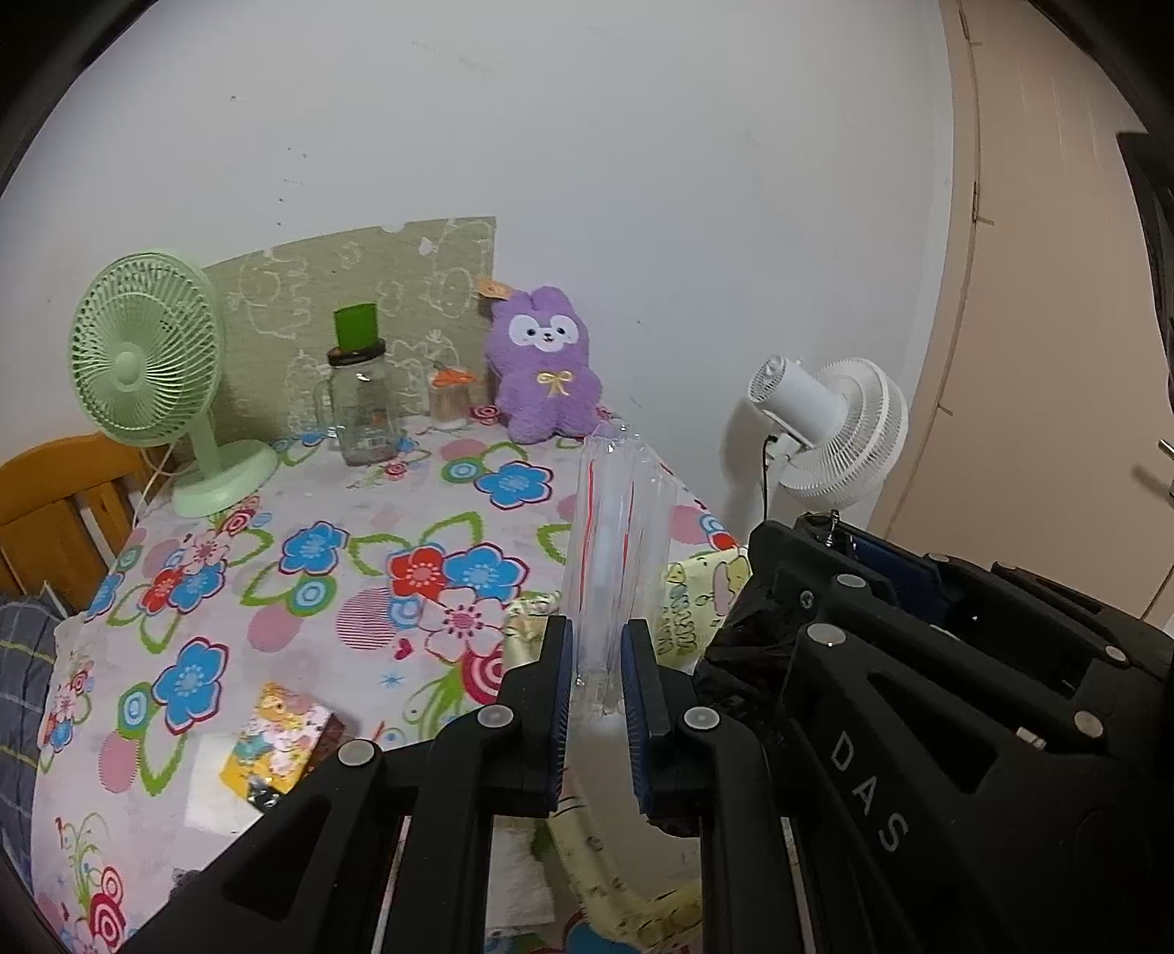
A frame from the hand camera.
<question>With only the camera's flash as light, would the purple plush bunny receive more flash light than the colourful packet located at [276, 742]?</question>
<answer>no</answer>
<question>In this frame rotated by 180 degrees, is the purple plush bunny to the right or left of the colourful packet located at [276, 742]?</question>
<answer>left</answer>
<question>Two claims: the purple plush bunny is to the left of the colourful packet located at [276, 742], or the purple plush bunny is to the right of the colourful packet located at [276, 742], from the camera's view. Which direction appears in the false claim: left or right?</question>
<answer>left</answer>
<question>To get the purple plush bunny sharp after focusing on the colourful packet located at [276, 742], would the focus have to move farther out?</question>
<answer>yes</answer>
